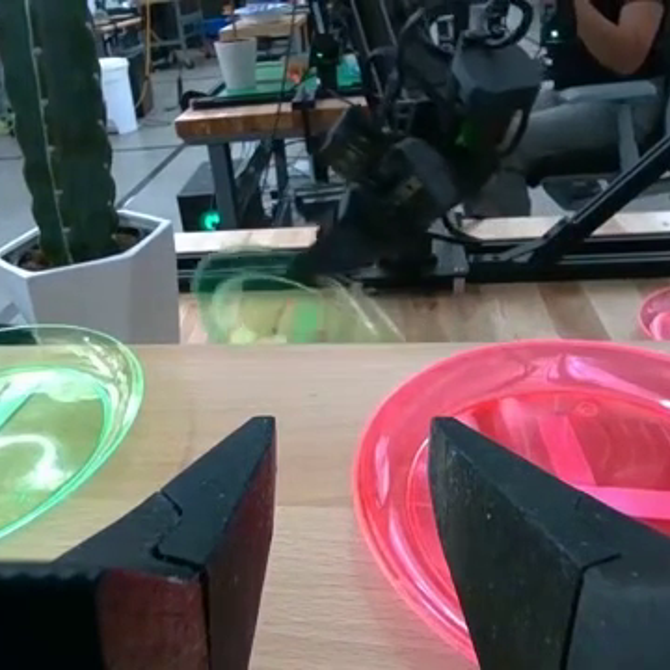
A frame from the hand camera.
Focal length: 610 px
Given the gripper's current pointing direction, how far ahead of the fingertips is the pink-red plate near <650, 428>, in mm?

108 mm

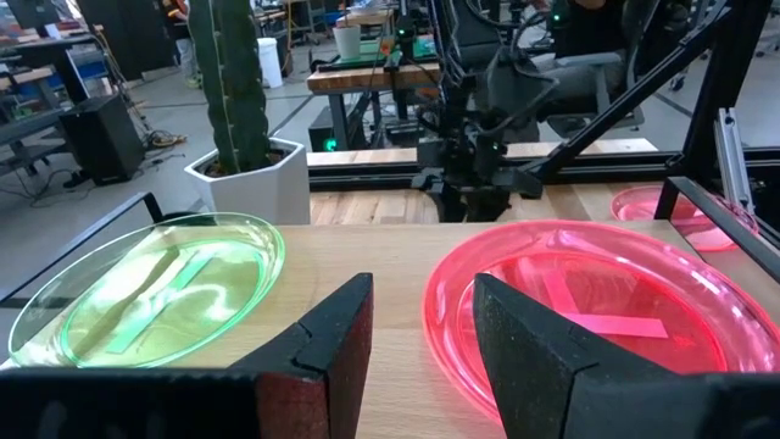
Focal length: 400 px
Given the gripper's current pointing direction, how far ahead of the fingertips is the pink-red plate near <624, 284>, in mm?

105 mm

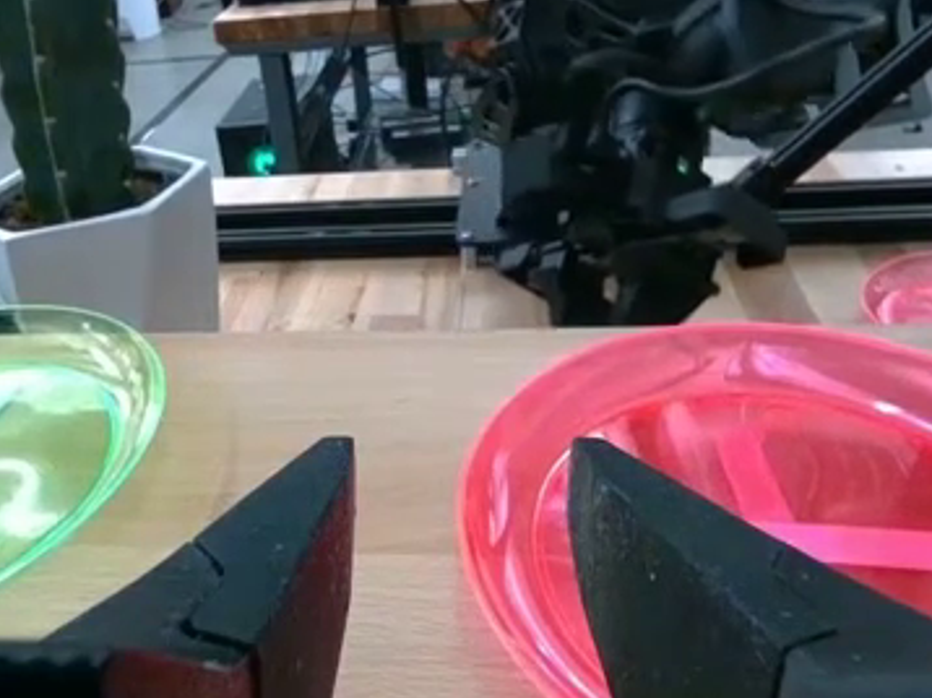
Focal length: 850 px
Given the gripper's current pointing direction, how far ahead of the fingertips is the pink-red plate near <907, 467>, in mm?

102 mm

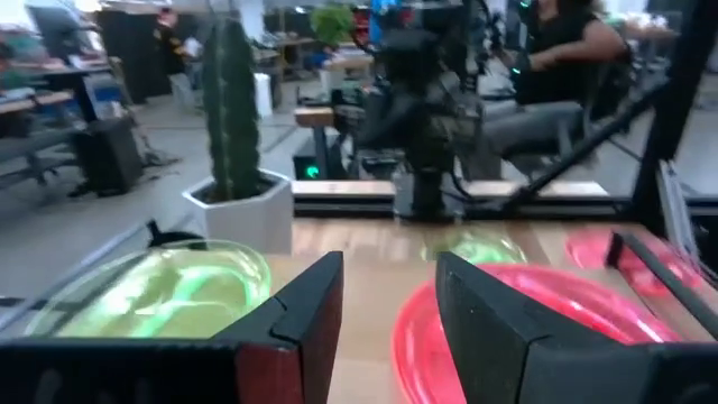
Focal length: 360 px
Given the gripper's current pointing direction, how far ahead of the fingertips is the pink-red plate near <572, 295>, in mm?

109 mm

